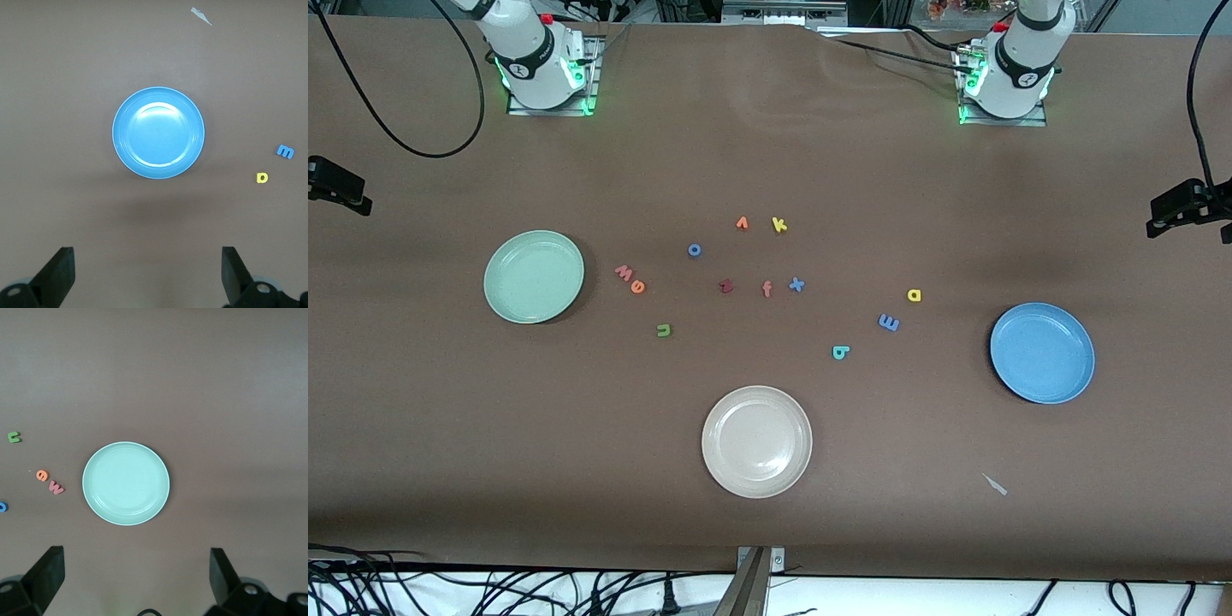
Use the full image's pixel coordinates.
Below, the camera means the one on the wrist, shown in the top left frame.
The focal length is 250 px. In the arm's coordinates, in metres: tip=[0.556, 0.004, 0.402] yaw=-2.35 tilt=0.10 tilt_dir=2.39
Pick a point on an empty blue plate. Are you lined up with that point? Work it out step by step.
Empty blue plate: pixel (157, 132)
Spot straight below the gripper: (159, 152)
Gap right in the picture ≈ -0.002 m
Gap up in the picture ≈ 0.045 m
Picture right, in the arm's axes = (cos(yaw), sin(yaw)) = (cos(-2.35), sin(-2.35)) = (-0.703, -0.711)
Picture up, in the arm's axes = (-sin(yaw), cos(yaw)) = (0.711, -0.703)
Move = gap right · picture right + gap up · picture up = -0.002 · (-0.703, -0.711) + 0.045 · (0.711, -0.703) = (0.033, -0.030) m
New position = tip + move = (0.556, 0.004) + (0.033, -0.030) = (0.589, -0.026) m
Length of the move = √(0.033² + (-0.030)²) = 0.045 m
Lined up (within 0.02 m)? 0.045 ≥ 0.02, so no
